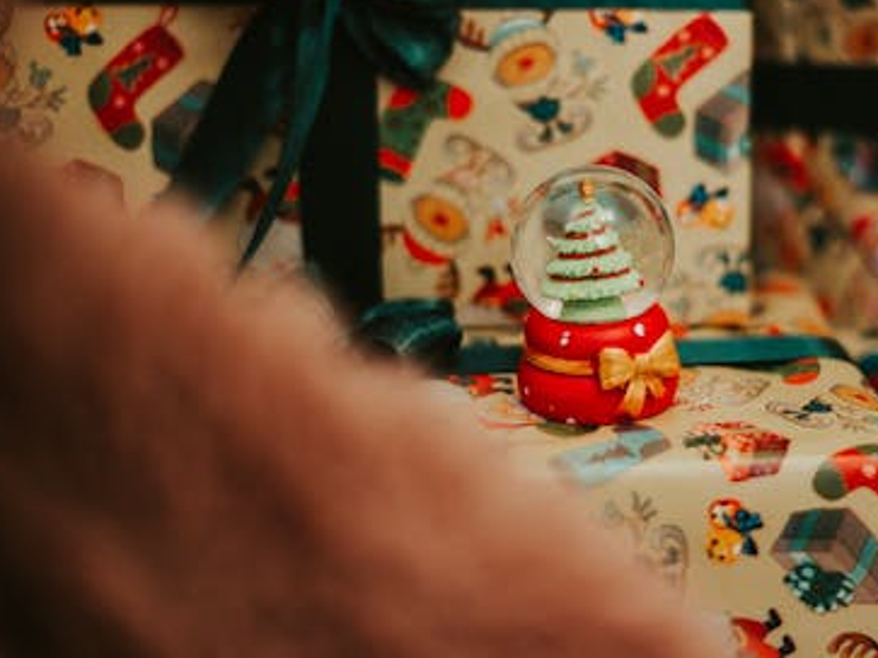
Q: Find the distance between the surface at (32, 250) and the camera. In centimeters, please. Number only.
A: 34.7
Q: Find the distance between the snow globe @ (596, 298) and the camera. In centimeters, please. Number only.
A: 59.4
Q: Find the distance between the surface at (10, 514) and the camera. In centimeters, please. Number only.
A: 35.5
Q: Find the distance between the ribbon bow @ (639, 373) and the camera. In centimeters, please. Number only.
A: 59.0
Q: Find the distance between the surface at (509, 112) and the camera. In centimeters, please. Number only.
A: 66.7
